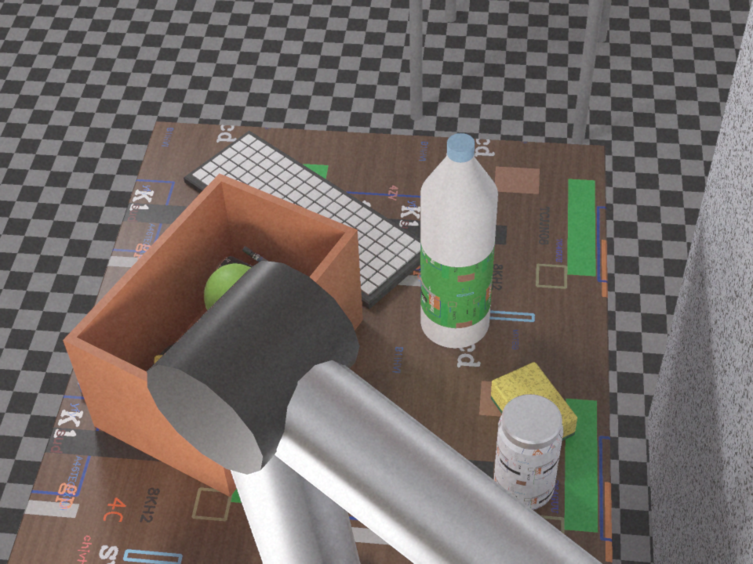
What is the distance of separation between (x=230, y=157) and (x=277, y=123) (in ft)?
3.69

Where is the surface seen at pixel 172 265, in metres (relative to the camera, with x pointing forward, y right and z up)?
(1.476, -0.246, 0.019)

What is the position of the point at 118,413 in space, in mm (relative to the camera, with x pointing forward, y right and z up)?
(1410, -299, -153)

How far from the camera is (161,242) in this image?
1438 millimetres

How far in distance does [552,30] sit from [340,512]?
7.695ft

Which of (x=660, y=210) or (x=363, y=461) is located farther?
(x=660, y=210)

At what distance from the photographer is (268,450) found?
2.491 ft

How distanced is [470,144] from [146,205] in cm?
57.9

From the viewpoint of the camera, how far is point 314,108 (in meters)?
2.89

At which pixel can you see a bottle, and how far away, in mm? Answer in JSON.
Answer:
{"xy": [457, 247], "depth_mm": 1393}

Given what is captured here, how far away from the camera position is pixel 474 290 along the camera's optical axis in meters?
1.46

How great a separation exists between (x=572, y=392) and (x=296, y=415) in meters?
0.78

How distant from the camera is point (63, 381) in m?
2.39

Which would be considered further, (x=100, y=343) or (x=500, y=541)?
(x=100, y=343)

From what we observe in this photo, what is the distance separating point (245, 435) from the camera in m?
0.75

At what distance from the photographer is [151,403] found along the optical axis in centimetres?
133.8

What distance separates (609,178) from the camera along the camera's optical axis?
2.71 meters
